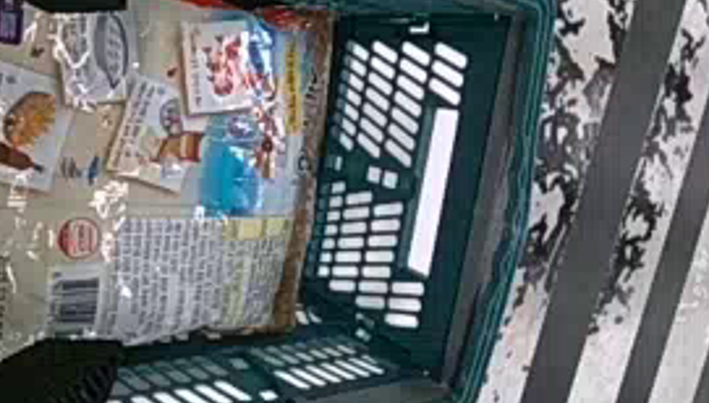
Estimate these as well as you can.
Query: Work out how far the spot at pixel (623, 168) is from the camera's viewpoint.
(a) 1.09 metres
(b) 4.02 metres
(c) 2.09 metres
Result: (c)
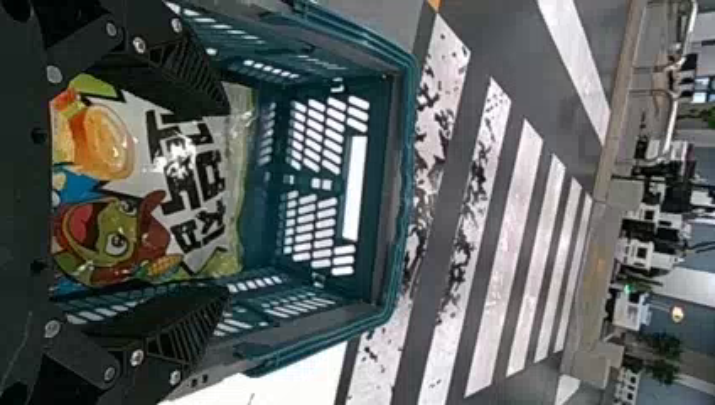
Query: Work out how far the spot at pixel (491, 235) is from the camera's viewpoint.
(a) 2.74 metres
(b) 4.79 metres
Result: (a)
